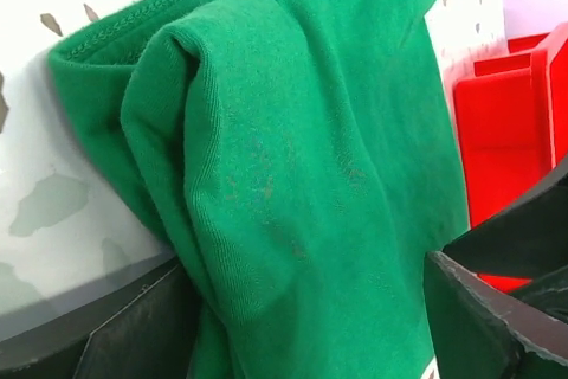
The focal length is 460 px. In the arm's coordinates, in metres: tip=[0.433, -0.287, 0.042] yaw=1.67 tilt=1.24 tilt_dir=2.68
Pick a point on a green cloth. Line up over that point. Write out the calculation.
Green cloth: pixel (268, 122)
Where the gripper would land: (303, 260)
Gap right in the picture ≈ -0.020 m
Gap up in the picture ≈ 0.041 m
Picture right, in the arm's axes = (cos(yaw), sin(yaw)) = (cos(1.67), sin(1.67)) = (-0.099, 0.995)
Picture up, in the arm's axes = (-sin(yaw), cos(yaw)) = (-0.995, -0.099)
Move = gap right × picture right + gap up × picture up = -0.020 × (-0.099, 0.995) + 0.041 × (-0.995, -0.099) = (-0.039, -0.024) m
Target = tip + move = (0.433, -0.287) + (-0.039, -0.024) = (0.394, -0.311) m
Length of the move = √((-0.039)² + (-0.024)²) = 0.046 m
Lined up before moving (within 0.02 m)? 0.046 ≥ 0.02, so no
